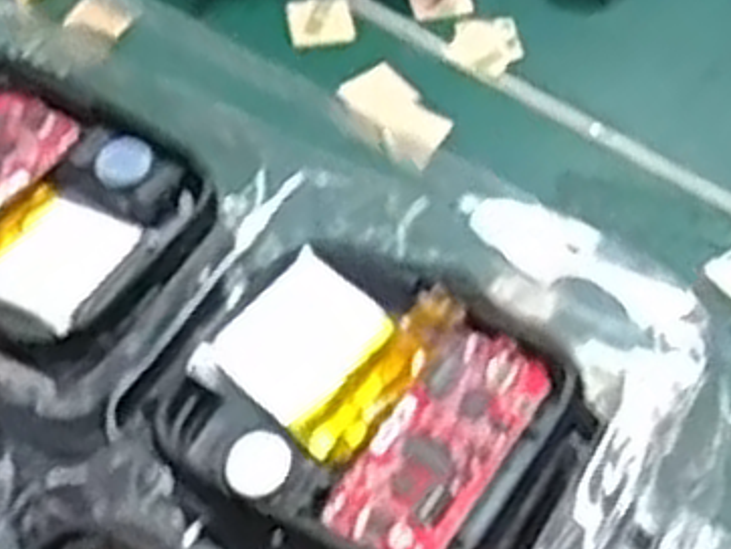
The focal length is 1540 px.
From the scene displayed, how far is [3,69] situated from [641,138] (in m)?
0.193

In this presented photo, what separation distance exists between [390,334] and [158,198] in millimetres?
40

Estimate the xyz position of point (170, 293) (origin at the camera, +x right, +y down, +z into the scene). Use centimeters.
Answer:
(-2.4, 0.2, 19.2)

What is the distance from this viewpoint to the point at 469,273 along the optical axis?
18.7 cm

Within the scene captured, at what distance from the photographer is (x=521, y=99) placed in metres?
0.376

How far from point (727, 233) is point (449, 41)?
0.291ft

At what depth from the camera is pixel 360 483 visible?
17.5 centimetres

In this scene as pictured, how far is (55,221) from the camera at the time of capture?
0.202 m

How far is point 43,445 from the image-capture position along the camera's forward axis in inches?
7.06

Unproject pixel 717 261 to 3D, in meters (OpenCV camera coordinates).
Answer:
(0.080, -0.003, 0.346)

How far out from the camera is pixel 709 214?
353 millimetres

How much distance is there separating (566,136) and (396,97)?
4.3 cm

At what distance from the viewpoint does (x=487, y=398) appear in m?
0.179

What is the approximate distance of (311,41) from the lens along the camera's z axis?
38.9 cm

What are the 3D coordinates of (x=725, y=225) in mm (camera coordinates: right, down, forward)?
(83, -12, 351)

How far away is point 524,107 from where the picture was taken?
1.228ft
